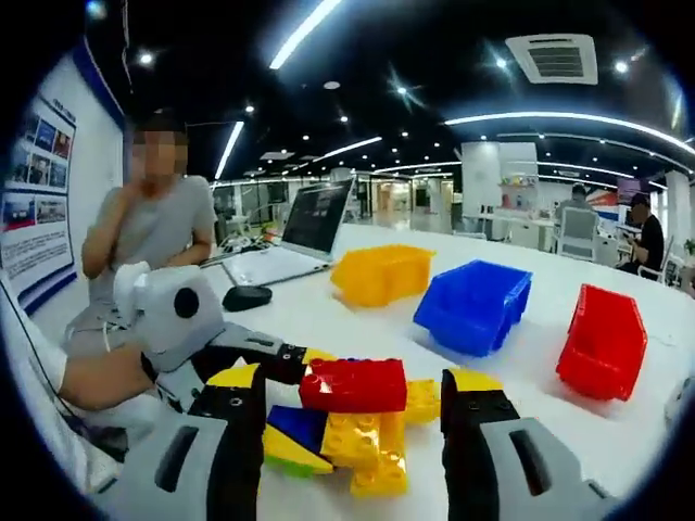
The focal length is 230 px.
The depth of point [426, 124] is 358 cm.
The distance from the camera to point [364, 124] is 377 cm.
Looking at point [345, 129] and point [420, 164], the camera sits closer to point [345, 129].
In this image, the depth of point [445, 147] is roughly 442 cm.
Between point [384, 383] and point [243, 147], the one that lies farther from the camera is point [243, 147].
